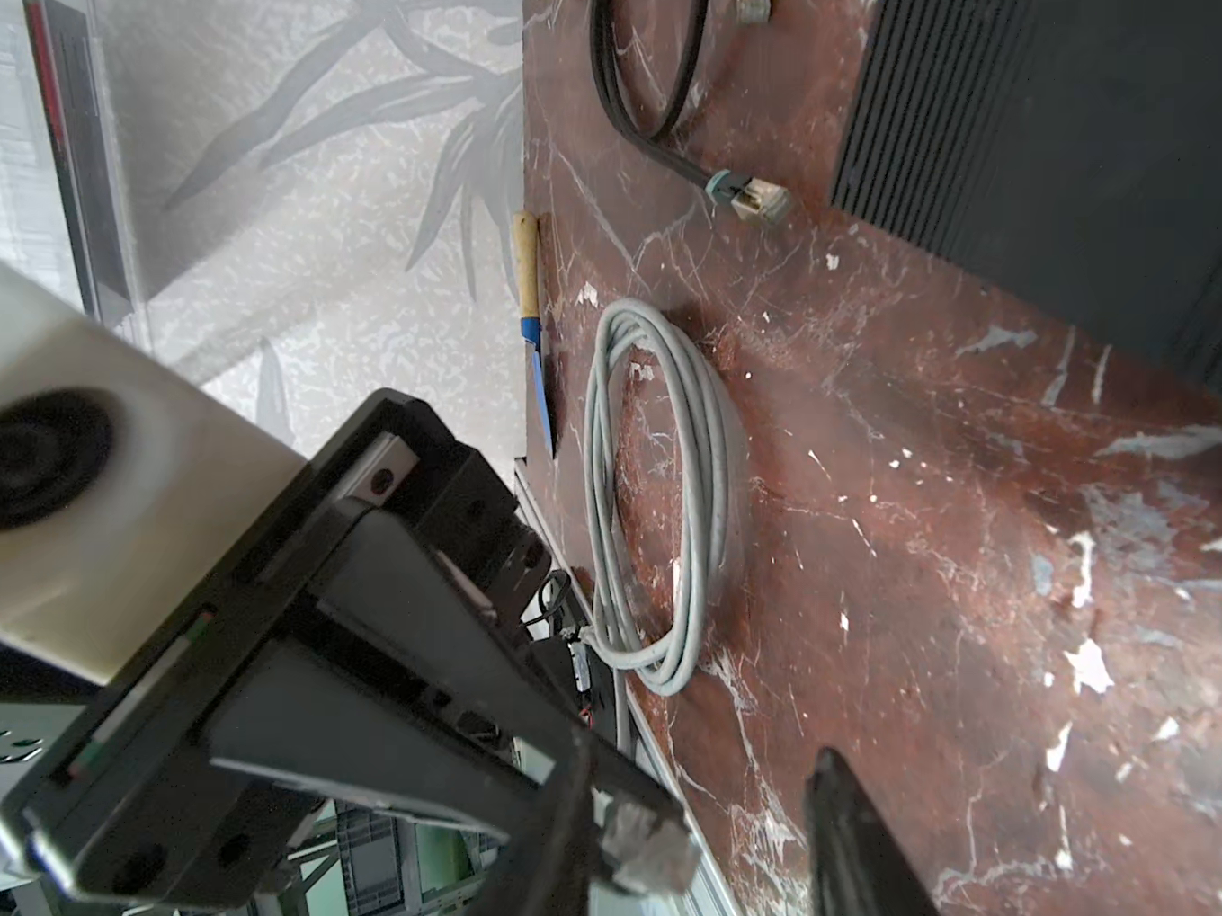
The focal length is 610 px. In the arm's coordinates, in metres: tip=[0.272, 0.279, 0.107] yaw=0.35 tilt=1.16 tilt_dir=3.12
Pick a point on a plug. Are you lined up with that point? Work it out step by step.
Plug: pixel (647, 845)
Going straight down, the gripper lands at: (1078, 640)
Offset right in the picture ≈ -0.006 m
Offset up in the picture ≈ -0.015 m
Picture right, in the arm's axes = (cos(yaw), sin(yaw)) = (cos(0.35), sin(0.35)) = (0.939, 0.343)
Picture up, in the arm's axes = (-sin(yaw), cos(yaw)) = (-0.343, 0.939)
Move = offset right × picture right + offset up × picture up = -0.006 × (0.939, 0.343) + (-0.015) × (-0.343, 0.939) = (0.000, -0.016) m
New position = tip + move = (0.272, 0.279) + (0.000, -0.016) = (0.272, 0.263) m
Distance to move = √(0.000² + (-0.016)²) = 0.016 m
Lined up (within 0.02 m)? 0.016 < 0.02, so yes
